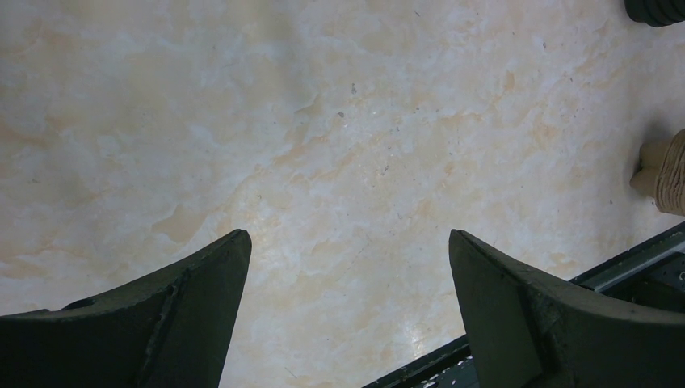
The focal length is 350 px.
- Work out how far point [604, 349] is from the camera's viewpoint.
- 5.9 cm.
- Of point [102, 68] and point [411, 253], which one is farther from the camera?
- Point [411, 253].
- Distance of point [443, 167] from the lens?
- 36.2 cm.
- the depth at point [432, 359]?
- 41.6 cm.
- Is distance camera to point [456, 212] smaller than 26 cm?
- No.
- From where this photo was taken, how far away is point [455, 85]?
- 34.7 cm.
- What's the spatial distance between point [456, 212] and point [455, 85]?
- 13.4 cm.
